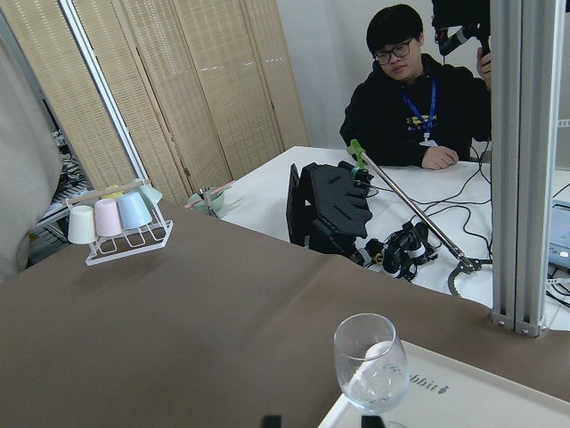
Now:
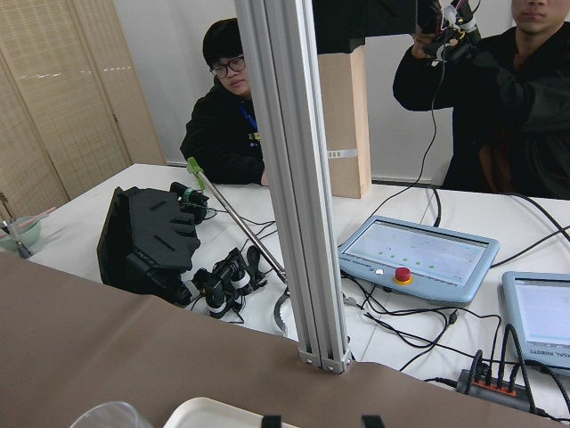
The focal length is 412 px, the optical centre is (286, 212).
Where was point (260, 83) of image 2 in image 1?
[503, 59]
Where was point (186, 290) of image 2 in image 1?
[360, 256]
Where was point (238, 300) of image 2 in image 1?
[411, 269]
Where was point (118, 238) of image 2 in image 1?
[300, 207]
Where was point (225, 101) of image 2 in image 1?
[386, 86]
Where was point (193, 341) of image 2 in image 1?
[382, 295]
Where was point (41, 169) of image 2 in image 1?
[213, 150]
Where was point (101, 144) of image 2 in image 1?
[259, 129]
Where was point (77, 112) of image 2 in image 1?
[243, 100]
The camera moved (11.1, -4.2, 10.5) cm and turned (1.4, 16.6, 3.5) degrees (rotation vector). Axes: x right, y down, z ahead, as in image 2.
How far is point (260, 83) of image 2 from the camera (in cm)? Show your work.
Same point in image 1: (503, 59)
Lens distortion: small
With the camera's turn undone = (503, 59) rotated by (-1.4, -16.6, -3.5) degrees = (358, 76)
Parallax in x = 358 − 260 = 98 px
Pixels from centre = 358 − 286 = 72 px
Depth = (focal length × move right − pixels from centre × move ahead) / parallax = (412 × 11.1 − 72 × 10.5) / 98 = (4573.2 − 756) / 98 = 3817.2 / 98 = 39.0 cm
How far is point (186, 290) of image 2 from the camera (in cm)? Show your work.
Same point in image 1: (360, 256)
Lens distortion: small
With the camera's turn undone = (360, 256) rotated by (-1.4, -16.6, -3.5) degrees = (243, 265)
Parallax in x = 243 − 186 = 57 px
Pixels from centre = 243 − 286 = -43 px
Depth = (focal length × move right − pixels from centre × move ahead) / parallax = (412 × 11.1 − (-43) × 10.5) / 57 = (4573.2 − (-451.5)) / 57 = 5024.7 / 57 = 88.2 cm
